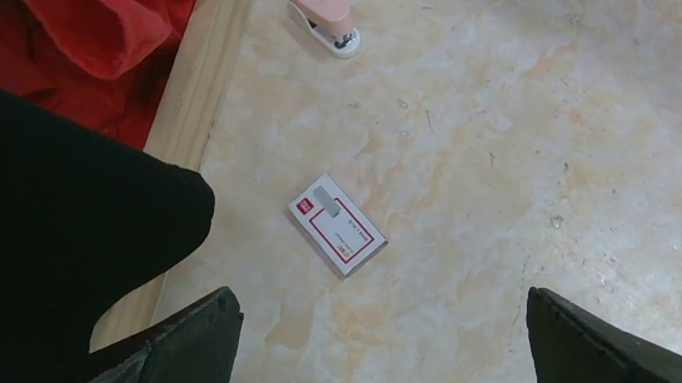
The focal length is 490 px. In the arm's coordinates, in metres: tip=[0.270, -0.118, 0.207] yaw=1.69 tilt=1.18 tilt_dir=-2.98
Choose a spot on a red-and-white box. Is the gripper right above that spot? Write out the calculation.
Red-and-white box: pixel (328, 215)
Where the gripper would land: (421, 352)
Offset right in the image ≈ -0.062 m
Offset up in the image ≈ 0.094 m
Image right, in the arm's axes = (cos(yaw), sin(yaw)) = (cos(1.69), sin(1.69)) = (-0.119, 0.993)
Image up, in the arm's axes = (-sin(yaw), cos(yaw)) = (-0.993, -0.119)
Move = offset right * image right + offset up * image up = -0.062 * (-0.119, 0.993) + 0.094 * (-0.993, -0.119) = (-0.086, -0.073) m
New position = tip + move = (0.270, -0.118) + (-0.086, -0.073) = (0.184, -0.191) m
Length of the move = sqrt((-0.086)^2 + (-0.073)^2) = 0.113 m
Lined up (within 0.02 m)? 0.113 >= 0.02, so no
